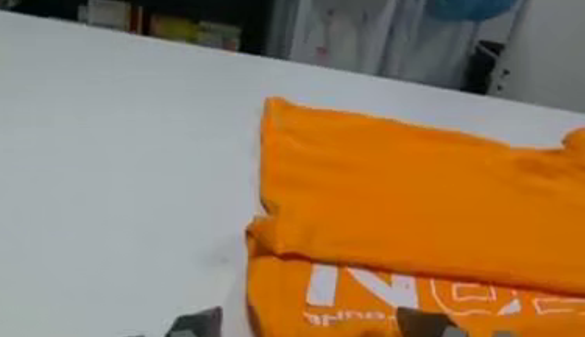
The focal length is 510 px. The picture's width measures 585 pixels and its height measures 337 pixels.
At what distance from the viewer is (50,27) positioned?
1.877 feet

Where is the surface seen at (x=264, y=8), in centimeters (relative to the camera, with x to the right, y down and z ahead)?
(-10.0, -56.5, 185.1)

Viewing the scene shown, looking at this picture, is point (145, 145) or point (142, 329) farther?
point (145, 145)

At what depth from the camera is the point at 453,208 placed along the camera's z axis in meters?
0.372

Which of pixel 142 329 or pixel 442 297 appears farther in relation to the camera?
pixel 442 297

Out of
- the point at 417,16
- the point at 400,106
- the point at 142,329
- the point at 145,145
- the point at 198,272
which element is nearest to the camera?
the point at 142,329

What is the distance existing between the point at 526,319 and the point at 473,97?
1.441 ft

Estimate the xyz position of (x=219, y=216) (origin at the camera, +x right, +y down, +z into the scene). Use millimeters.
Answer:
(-45, 29, 313)

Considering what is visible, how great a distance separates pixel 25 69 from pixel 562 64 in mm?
2167

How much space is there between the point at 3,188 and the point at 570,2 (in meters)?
2.216

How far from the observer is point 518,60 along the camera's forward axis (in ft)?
6.890

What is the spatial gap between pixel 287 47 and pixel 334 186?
1349 millimetres

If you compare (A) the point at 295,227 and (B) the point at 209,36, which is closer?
(A) the point at 295,227

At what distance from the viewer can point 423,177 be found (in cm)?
40.7

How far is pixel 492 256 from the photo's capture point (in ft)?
1.057

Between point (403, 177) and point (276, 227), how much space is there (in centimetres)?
14.3

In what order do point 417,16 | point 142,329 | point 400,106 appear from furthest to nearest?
point 417,16 → point 400,106 → point 142,329

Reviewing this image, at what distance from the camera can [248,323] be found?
23.9 centimetres

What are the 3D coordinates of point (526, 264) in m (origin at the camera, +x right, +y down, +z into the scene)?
(0.148, 0.061, 0.321)

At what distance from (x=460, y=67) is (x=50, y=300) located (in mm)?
2045

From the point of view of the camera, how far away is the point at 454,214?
363mm

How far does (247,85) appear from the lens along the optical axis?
0.534m

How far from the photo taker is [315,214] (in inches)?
12.74
